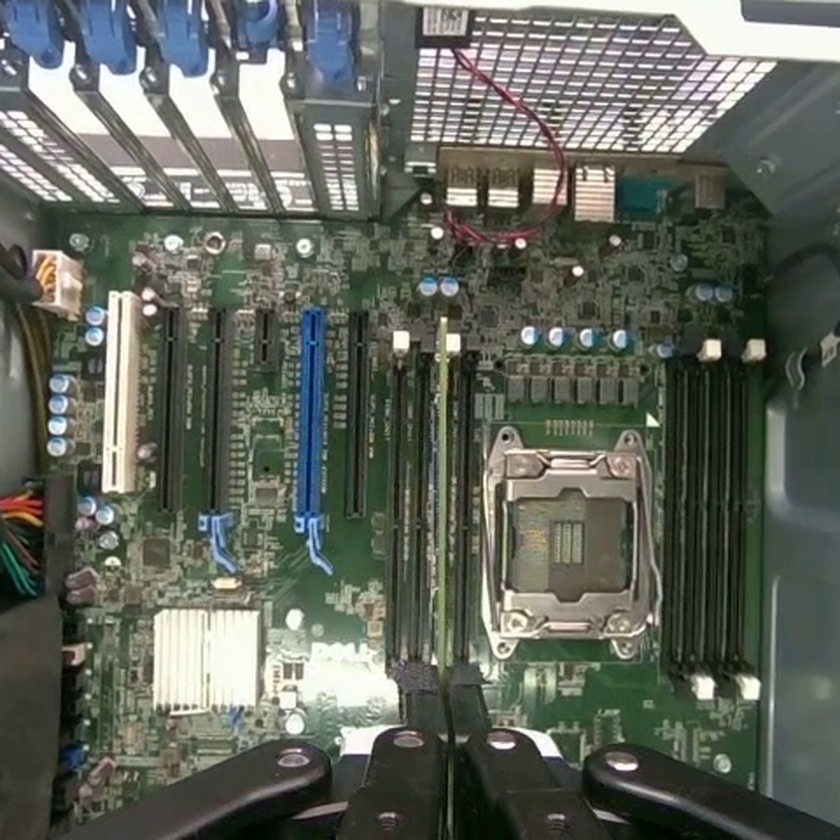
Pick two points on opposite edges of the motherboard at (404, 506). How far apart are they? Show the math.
Physical size ≈ 30.6 cm
Edge pixels: (80, 517), (760, 495)
Apparent size = √((760 − 80)² + (517 − 495)²) = 680 px
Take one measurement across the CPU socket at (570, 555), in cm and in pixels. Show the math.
Physical size ≈ 8.3 cm
Edge pixels: (570, 452), (570, 637)
Apparent size = 637 − 452 = 185 px
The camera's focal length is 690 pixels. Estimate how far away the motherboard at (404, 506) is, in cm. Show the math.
Distance = focal length × physical size ÷ apparent size = 690 × 30.6 ÷ 680 = 31.1 cm
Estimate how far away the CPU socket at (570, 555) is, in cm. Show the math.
Distance = focal length × physical size ÷ apparent size = 690 × 8.3 ÷ 185 = 31.0 cm
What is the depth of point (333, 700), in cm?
30.6
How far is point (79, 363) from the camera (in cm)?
30.5
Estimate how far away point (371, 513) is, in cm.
30.9
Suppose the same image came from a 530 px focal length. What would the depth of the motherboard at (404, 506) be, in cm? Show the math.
Distance = focal length × physical size ÷ apparent size = 530 × 30.6 ÷ 680 = 23.9 cm
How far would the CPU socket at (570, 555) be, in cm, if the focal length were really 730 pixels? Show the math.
Distance = focal length × physical size ÷ apparent size = 730 × 8.3 ÷ 185 = 32.8 cm
